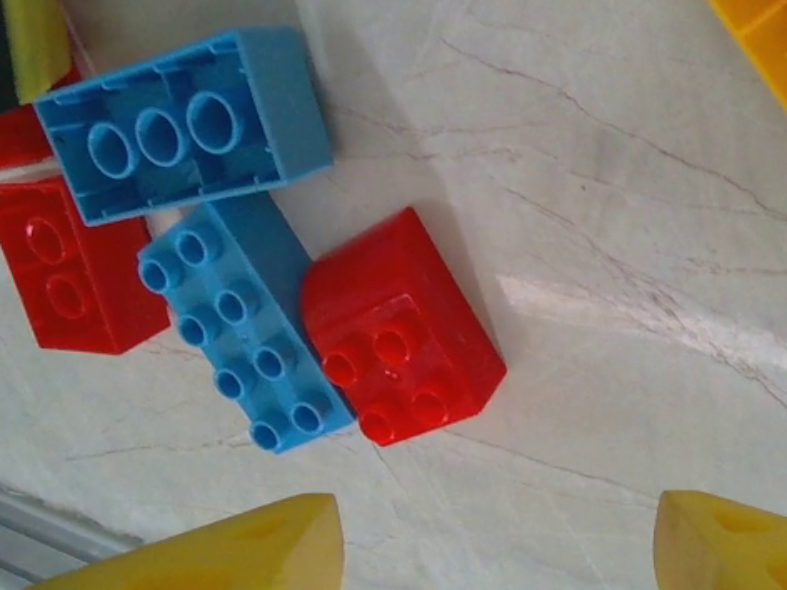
(1) In the camera's view, which way would the red lego at (399,339) need to slide to line up with the blue brick at (229,267): right or left?
Solution: Left.
(2) A gripper heading camera-right to come level with the blue lego at (217,119) halts here. Which error is this, stopped short or overshot?
Solution: Overshot.
(3) If the image is revealed gradually from the bottom up, which of the blue lego at (217,119) or the blue brick at (229,267) appears last?
Solution: The blue lego.
(4) Quick one: tapping the red lego at (399,339) to move it nearer the blue lego at (217,119). right or left side, as seen in the image?
Solution: Right.
(5) Counting pixel columns from the left edge, does the blue brick at (229,267) come before the middle column?
Solution: Yes.
